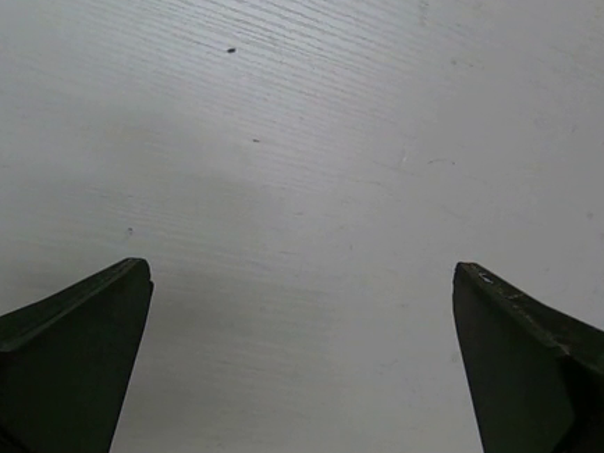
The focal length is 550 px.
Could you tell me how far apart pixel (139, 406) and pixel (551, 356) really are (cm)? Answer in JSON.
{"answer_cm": 23.6}
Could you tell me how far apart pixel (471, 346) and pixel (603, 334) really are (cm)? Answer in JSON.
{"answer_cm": 4.3}
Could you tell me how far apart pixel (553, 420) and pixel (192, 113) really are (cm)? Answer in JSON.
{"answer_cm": 21.4}
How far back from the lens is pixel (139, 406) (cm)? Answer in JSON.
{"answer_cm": 27.6}
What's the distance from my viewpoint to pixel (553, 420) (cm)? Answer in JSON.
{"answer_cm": 8.5}
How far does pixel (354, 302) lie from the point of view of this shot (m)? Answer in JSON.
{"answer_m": 0.297}
